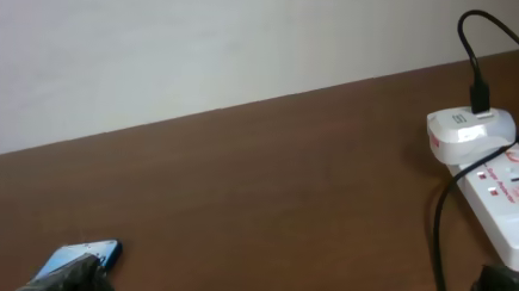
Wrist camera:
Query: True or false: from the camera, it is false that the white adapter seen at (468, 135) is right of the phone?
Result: false
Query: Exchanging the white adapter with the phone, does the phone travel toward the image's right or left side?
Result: right
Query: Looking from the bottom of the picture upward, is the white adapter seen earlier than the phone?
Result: no
